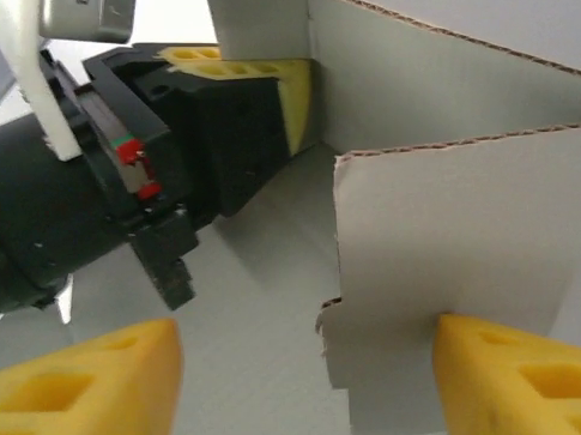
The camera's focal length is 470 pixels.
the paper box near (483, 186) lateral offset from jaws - right 3.1 centimeters
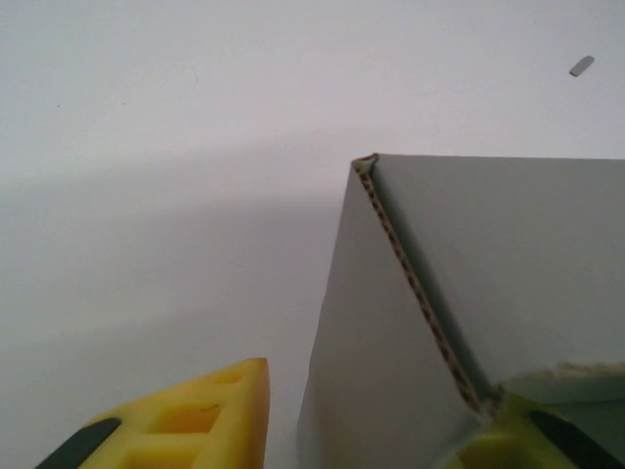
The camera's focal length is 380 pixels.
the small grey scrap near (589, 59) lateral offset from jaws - right 21.8 centimeters
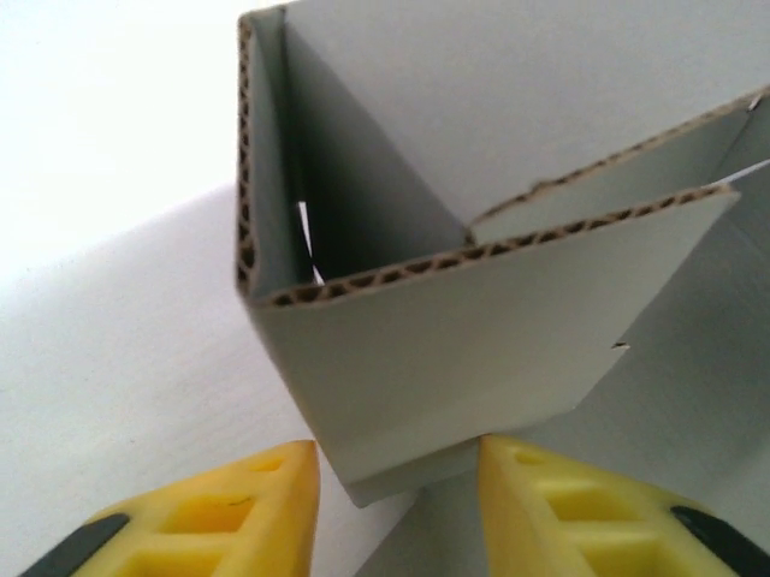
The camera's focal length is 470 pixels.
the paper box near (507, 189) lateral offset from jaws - right 1.3 centimeters
